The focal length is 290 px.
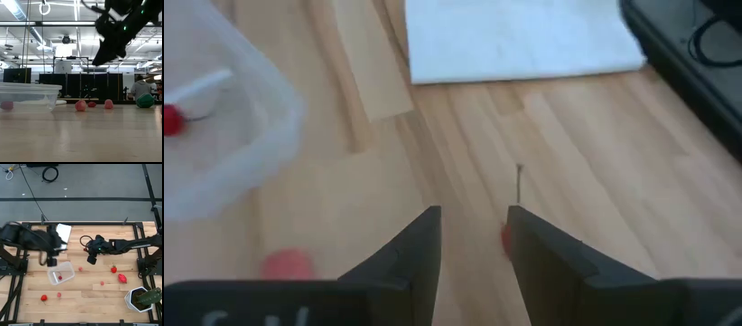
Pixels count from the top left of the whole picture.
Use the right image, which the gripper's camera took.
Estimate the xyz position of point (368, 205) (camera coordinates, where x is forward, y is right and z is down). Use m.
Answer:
(0.217, -0.061, 0.030)

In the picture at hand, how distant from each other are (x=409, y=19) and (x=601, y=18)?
0.202m

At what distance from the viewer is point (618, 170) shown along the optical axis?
0.800 ft

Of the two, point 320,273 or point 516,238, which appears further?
point 320,273

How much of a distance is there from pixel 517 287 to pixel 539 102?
0.532ft

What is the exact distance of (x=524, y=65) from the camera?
281 mm

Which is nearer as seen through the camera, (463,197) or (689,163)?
(463,197)

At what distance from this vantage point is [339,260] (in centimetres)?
19.8

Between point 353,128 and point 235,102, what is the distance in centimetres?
10.6

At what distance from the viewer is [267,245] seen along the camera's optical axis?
0.200 m

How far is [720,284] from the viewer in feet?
0.115

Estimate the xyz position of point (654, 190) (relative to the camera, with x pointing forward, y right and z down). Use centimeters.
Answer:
(23.7, 16.8, 2.1)

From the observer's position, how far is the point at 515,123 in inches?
10.19

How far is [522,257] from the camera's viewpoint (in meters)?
0.090

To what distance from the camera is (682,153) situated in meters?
0.255

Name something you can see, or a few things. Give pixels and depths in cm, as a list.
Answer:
- tupperware (218, 136): 23.4 cm

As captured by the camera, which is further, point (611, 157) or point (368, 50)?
point (368, 50)

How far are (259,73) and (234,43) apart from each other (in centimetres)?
4.7
